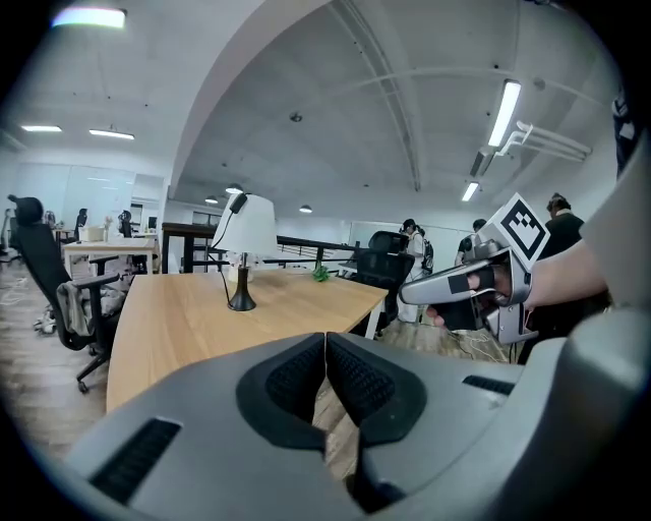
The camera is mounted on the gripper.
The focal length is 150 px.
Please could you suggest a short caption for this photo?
Gripper's view of a lamp on a wooden table
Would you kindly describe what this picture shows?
A fisheye view over a gripper's dark jaws shows a wooden table with a white-shaded lamp, a hand holding another gripper with a black-and-white marker, and office chairs and people in a large white room.
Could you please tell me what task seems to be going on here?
Operating hand-held grippers near a table
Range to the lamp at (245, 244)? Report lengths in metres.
Roughly 0.40 metres
